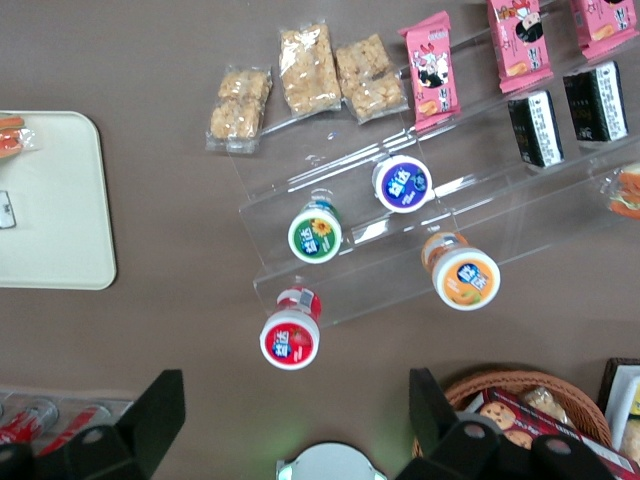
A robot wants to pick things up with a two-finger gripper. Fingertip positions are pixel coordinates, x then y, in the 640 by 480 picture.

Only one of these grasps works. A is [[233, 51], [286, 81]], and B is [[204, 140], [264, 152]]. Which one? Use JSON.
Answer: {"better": "B", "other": "slips"}

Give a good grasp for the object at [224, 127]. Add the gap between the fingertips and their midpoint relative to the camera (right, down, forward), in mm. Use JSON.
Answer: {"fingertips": [[210, 103], [272, 116]], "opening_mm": 84, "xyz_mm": [-111, -174, 514]}

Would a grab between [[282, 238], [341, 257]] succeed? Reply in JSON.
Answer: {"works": true}

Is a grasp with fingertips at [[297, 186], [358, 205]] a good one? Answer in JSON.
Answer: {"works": false, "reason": "slips"}

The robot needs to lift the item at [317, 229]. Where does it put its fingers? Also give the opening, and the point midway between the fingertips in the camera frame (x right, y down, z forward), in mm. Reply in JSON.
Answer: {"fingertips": [[284, 220], [349, 240]], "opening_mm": 75, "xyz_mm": [-8, -11, 423]}

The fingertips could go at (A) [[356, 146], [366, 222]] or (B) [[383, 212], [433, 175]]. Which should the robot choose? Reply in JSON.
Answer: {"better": "B", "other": "slips"}

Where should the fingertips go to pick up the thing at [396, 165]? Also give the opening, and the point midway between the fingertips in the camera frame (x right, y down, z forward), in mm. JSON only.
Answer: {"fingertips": [[378, 211], [421, 151]], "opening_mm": 75, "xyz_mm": [79, -62, 406]}

